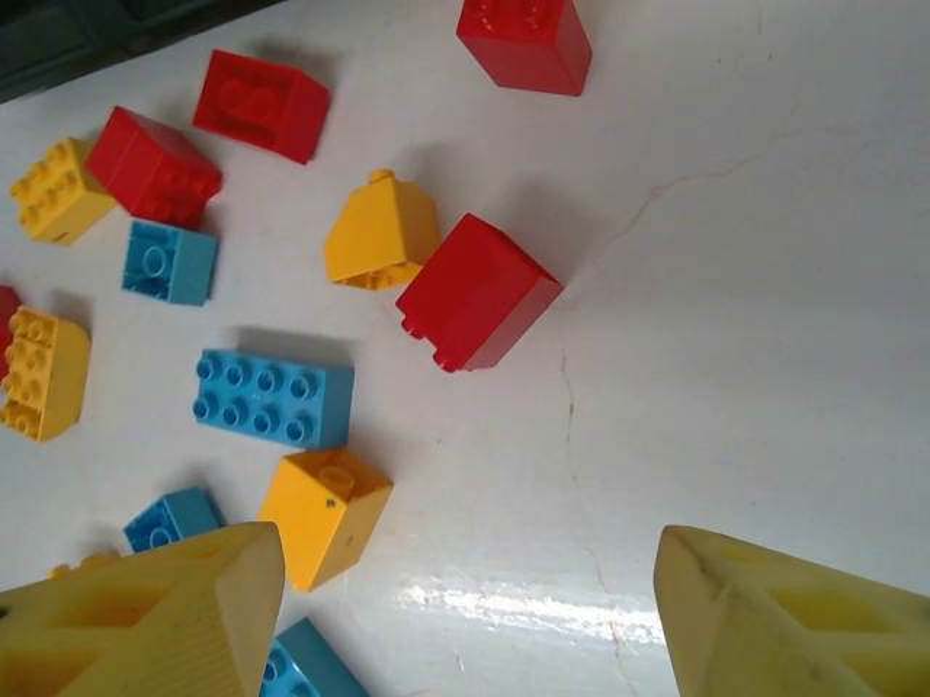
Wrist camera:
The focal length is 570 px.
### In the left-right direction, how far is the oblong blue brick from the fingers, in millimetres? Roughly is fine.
Approximately 75 mm left.

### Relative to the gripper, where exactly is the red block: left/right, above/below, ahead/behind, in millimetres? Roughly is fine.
Travel 2 mm right, 9 mm up and 95 mm forward.

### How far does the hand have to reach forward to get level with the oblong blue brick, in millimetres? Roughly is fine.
119 mm forward.

